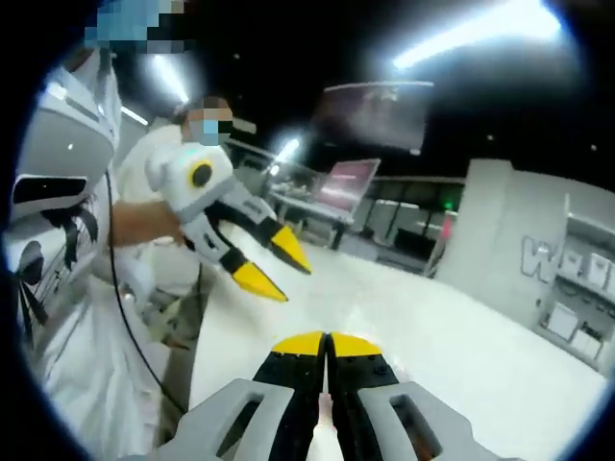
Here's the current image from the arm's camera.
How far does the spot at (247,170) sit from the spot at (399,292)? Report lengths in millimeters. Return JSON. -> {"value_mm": 4555}
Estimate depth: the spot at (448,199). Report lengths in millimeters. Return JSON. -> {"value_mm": 3193}
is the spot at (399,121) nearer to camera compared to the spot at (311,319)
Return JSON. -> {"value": false}
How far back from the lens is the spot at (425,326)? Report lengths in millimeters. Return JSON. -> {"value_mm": 313}
